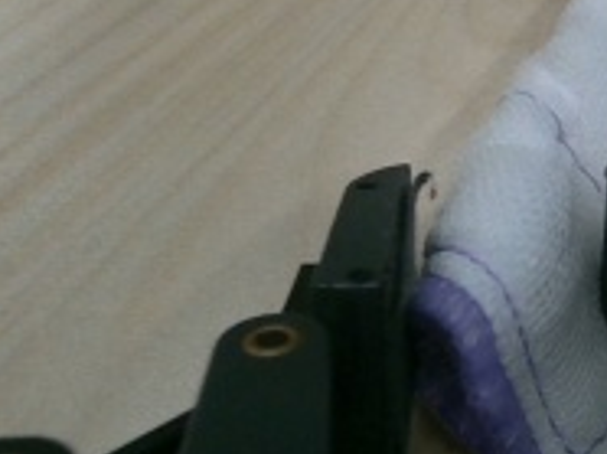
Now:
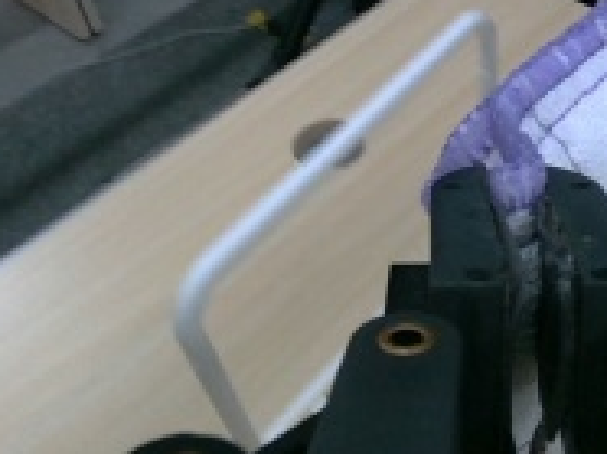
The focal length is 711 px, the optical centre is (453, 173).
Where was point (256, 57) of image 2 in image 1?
out of view
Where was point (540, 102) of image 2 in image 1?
moved
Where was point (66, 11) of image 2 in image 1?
out of view
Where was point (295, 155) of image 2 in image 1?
out of view
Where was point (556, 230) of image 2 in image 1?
on the gripper
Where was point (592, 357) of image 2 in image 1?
on the gripper
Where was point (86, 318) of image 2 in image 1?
out of view
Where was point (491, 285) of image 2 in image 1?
on the gripper
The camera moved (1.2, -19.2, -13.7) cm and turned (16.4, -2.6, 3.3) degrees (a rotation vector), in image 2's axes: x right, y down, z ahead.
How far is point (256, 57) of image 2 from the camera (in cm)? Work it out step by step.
Match in image 1: out of view, so can't triangulate
Depth by eye ≈ 154.0 cm
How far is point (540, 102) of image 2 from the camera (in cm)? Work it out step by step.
Match in image 1: it moved, so can't triangulate
Depth by eye ≈ 10.9 cm
